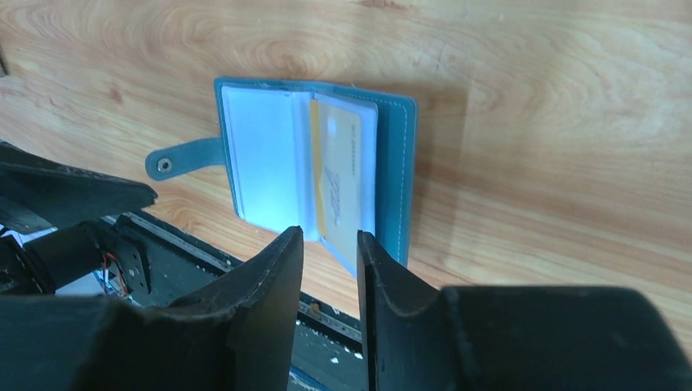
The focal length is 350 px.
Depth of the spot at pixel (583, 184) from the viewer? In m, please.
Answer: 0.148 m
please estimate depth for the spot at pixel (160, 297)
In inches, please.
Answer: 15.9 in
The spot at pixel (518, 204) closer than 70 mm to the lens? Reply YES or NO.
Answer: NO
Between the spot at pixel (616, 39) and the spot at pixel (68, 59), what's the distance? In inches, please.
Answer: 16.2 in
